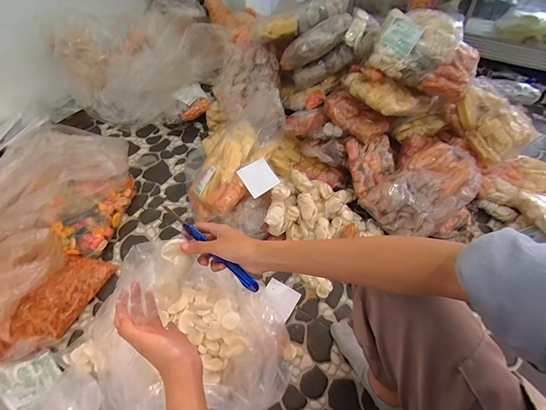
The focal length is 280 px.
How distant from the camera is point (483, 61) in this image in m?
1.113

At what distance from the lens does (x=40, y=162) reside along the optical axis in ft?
2.408

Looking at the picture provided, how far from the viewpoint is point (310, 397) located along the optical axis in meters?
0.608

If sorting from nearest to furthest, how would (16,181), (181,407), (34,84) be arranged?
(181,407)
(16,181)
(34,84)

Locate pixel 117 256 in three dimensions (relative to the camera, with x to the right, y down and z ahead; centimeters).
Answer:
(-44.9, 15.0, 82.0)

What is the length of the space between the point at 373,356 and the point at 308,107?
2.338 feet

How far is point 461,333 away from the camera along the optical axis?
0.331m

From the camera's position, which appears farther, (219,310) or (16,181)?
(16,181)

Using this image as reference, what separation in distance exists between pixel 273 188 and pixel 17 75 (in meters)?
1.083

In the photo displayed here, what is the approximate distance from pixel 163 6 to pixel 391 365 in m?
1.425

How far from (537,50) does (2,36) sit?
6.239 feet

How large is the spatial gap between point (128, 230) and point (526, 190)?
1174mm

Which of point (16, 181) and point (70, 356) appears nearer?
point (70, 356)

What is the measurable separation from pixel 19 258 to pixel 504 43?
64.13 inches

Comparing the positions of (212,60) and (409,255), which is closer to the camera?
(409,255)

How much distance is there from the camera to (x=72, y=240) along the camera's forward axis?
2.551 ft

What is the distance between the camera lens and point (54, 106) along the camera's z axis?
44.71 inches

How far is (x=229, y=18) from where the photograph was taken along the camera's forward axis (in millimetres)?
1235

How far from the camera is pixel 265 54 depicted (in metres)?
0.933

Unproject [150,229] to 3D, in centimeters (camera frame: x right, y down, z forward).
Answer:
(-37.5, 7.5, 86.7)

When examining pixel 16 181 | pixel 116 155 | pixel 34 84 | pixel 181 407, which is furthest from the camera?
pixel 34 84

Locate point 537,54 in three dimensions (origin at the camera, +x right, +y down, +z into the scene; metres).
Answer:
(0.961, -0.545, 1.028)

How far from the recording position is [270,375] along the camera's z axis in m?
0.550
